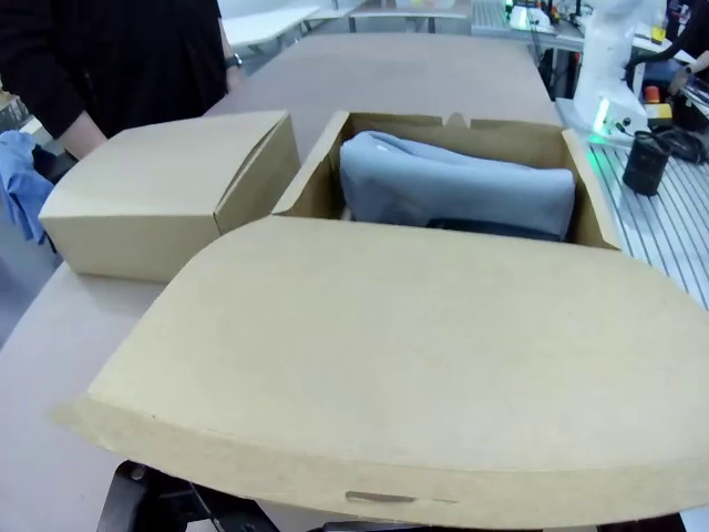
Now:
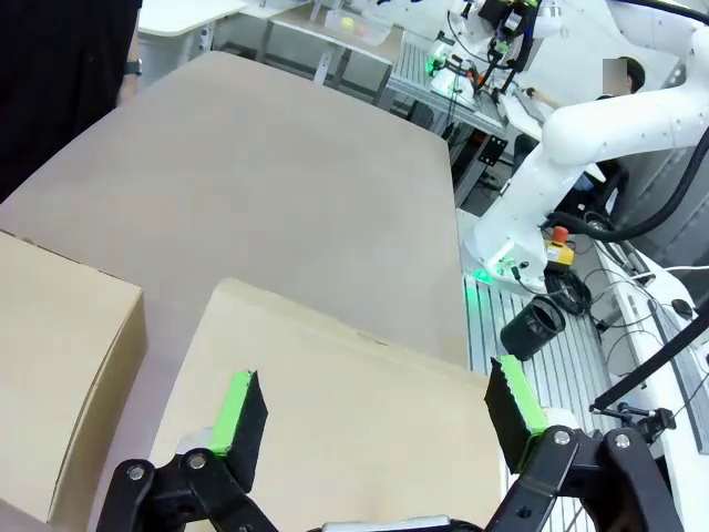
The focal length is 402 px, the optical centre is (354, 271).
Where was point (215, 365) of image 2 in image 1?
hidden
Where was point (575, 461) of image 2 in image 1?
on the gripper
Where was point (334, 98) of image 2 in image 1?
[409, 37]
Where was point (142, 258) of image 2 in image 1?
hidden
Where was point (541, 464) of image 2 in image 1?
on the gripper
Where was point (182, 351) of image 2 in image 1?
hidden
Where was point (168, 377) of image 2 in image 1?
hidden
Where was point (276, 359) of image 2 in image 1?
hidden
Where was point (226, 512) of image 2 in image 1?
on the gripper
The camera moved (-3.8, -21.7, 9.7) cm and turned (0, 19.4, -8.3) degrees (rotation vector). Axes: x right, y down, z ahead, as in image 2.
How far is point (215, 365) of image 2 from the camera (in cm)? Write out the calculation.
In image 1: hidden, so can't triangulate
Depth ≈ 33.4 cm
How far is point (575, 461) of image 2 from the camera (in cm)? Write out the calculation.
In image 1: it moves with the camera, so can't triangulate
Depth ≈ 8.3 cm
